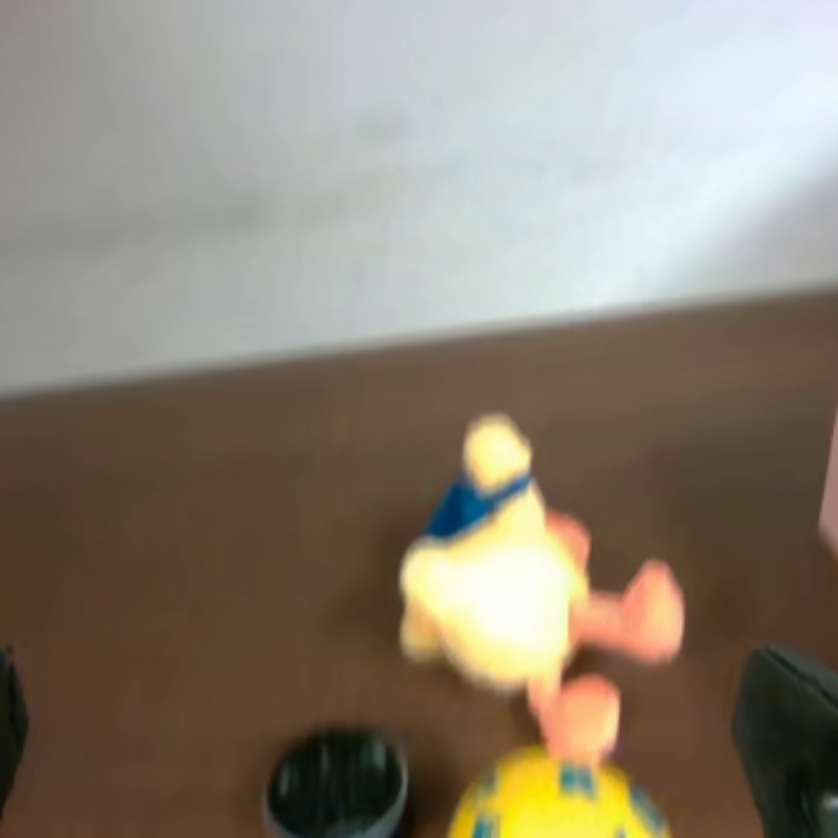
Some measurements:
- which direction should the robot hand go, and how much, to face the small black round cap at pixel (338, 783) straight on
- Roughly 1.6 cm to the left and 16.1 cm down.
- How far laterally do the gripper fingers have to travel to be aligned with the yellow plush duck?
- Approximately 4.6 cm to the right.
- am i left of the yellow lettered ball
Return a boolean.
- True
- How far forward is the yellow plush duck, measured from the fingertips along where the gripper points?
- 16.0 cm more.
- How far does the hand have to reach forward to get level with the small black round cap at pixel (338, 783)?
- 11.3 cm more.
